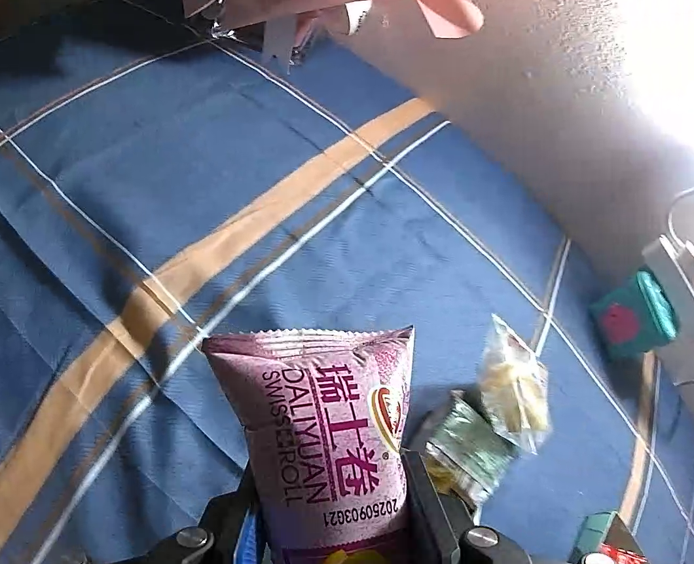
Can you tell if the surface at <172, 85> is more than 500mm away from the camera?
Nope
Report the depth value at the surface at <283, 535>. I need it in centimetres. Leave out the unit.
8.1
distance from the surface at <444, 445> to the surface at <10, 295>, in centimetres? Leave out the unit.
27.3
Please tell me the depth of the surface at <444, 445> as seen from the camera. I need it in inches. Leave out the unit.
8.5
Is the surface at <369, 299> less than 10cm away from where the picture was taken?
Nope
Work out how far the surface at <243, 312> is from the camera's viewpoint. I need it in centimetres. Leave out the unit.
23.0
